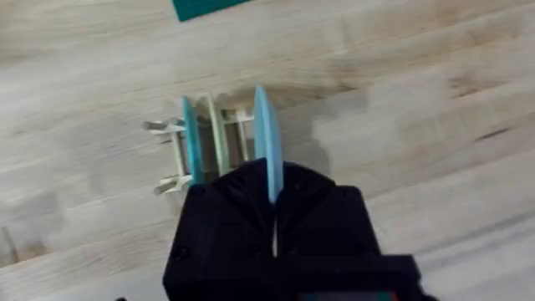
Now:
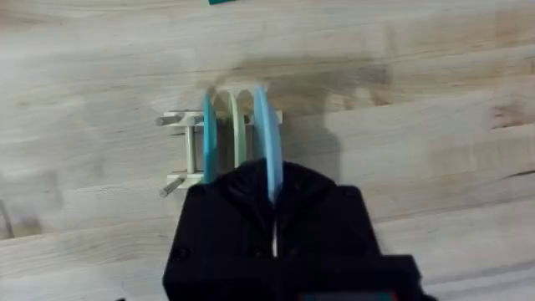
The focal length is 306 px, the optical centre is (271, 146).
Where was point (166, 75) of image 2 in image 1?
[148, 90]
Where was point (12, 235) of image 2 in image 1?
[17, 259]
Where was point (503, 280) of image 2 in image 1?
[490, 239]
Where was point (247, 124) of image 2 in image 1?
[226, 123]
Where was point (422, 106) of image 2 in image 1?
[384, 87]
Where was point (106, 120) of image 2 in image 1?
[97, 138]
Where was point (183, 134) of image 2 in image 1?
[170, 141]
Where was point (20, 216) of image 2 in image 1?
[23, 240]
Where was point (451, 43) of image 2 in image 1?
[400, 27]
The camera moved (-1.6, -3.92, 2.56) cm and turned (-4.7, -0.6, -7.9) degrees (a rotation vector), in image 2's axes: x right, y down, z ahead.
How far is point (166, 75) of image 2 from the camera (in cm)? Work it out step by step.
In image 1: (148, 90)
Lens distortion: small
Without the rotation = (148, 90) rotated by (4.7, 0.6, 7.9) degrees = (160, 47)
Shift in y = 47 - 75 = -28 px
Pixels from centre = 47 - 146 = -99 px
Depth = (focal length × move down - pixels from centre × move ahead) / shift = (306 × (-3.92) - (-99) × 2.56) / (-28) = (-1199.52 - (-253.44)) / (-28) = -946.08 / (-28) = 33.8 cm
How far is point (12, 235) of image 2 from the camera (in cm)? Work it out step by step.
In image 1: (17, 259)
Lens distortion: small
Without the rotation = (17, 259) rotated by (4.7, 0.6, 7.9) degrees = (17, 196)
Shift in y = 196 - 235 = -39 px
Pixels from centre = 196 - 146 = 50 px
Depth = (focal length × move down - pixels from centre × move ahead) / shift = (306 × (-3.92) - 50 × 2.56) / (-39) = (-1199.52 - 128) / (-39) = -1327.52 / (-39) = 34.0 cm
